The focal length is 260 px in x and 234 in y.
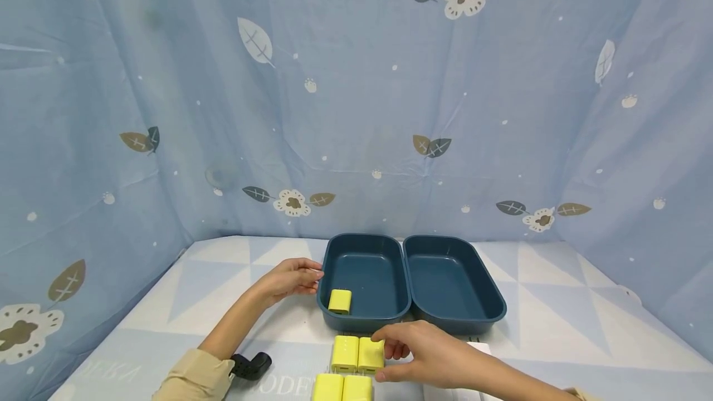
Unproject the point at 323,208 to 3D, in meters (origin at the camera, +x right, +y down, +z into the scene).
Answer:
(-0.090, 0.022, 0.660)

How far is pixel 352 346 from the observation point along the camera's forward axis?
41.4 cm

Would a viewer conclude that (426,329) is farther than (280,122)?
No

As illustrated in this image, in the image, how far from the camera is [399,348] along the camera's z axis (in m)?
0.379

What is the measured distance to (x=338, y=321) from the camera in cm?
44.6

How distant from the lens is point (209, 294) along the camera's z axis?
1.698 feet

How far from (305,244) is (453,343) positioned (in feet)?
1.481

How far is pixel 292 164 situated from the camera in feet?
1.914

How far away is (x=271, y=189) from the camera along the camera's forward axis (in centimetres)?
62.7

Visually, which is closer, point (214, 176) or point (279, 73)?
point (279, 73)

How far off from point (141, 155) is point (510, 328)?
0.789 meters

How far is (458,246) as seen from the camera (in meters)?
0.625

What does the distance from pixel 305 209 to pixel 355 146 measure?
226 mm

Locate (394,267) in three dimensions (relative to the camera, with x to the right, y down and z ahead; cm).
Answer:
(8.0, 16.7, 59.3)

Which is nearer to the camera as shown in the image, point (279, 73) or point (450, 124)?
point (279, 73)

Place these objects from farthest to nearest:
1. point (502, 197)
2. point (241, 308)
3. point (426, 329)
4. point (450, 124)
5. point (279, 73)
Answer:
1. point (502, 197)
2. point (450, 124)
3. point (279, 73)
4. point (241, 308)
5. point (426, 329)

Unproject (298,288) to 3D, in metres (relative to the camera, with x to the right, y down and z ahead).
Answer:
(-0.113, 0.180, 0.486)

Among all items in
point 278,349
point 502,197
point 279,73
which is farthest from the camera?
point 502,197

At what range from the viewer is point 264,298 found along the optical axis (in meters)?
0.401

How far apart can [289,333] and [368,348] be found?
142 millimetres

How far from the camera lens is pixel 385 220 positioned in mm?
676

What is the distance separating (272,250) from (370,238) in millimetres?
246

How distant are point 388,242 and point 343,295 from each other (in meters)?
0.175
